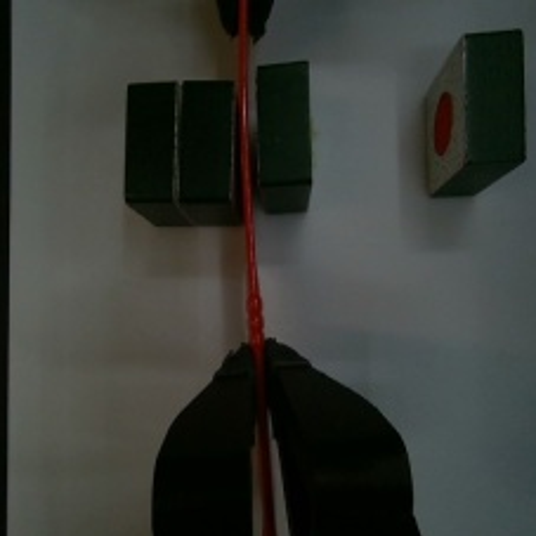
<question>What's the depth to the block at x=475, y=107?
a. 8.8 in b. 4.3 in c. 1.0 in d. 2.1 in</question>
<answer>b</answer>
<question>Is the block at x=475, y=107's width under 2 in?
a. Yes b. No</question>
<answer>a</answer>
